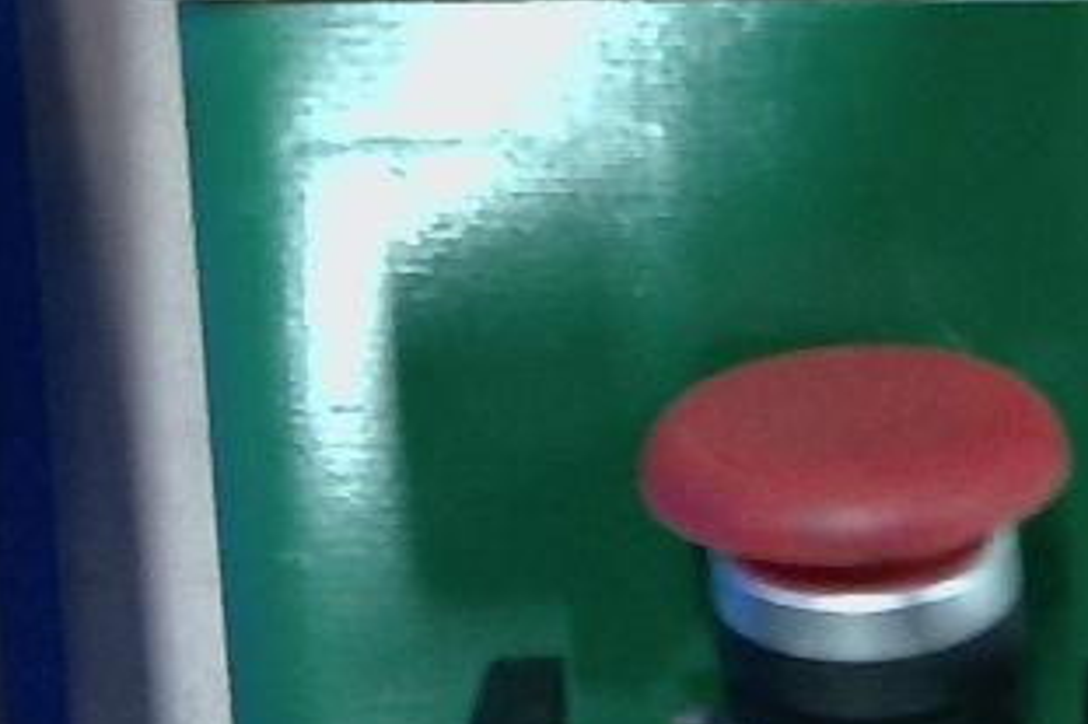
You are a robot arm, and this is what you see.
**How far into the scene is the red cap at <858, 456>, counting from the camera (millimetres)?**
155

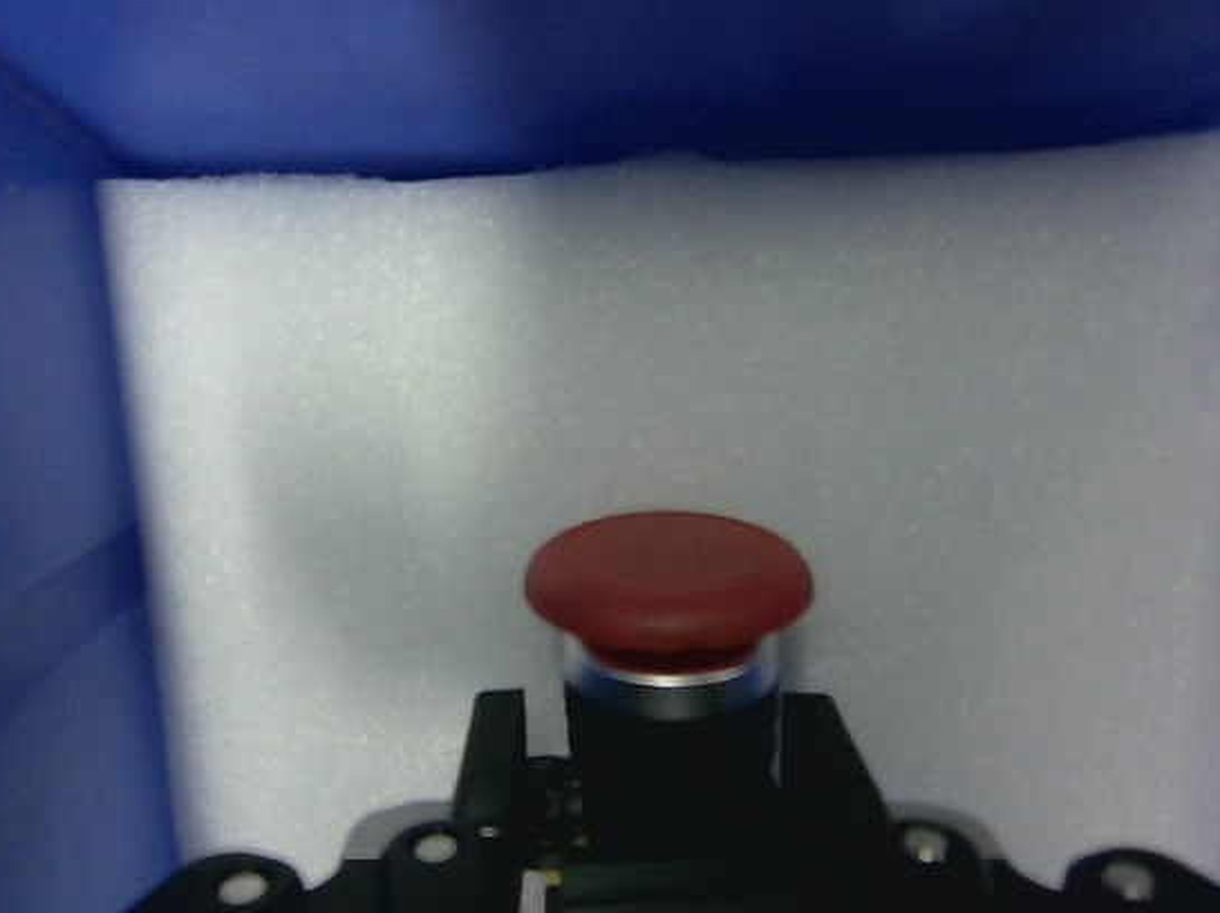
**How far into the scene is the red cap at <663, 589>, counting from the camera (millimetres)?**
130

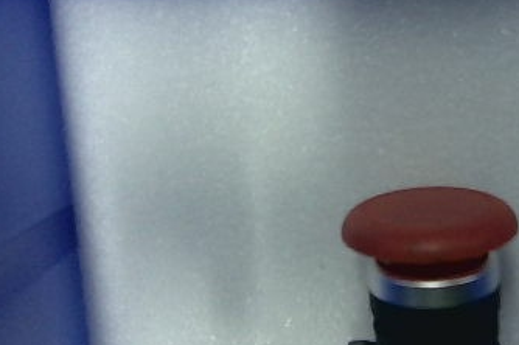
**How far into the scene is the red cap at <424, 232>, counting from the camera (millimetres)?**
145

